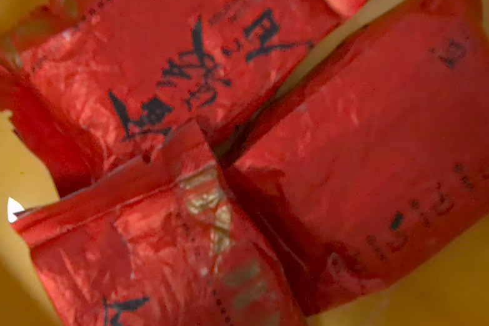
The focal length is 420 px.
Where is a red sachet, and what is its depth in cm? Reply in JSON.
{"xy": [416, 128], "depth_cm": 11.2}
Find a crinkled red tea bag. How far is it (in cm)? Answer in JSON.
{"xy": [195, 3], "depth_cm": 10.7}
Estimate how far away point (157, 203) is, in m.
0.107
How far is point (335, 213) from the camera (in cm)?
11.4
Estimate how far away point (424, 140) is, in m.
0.112
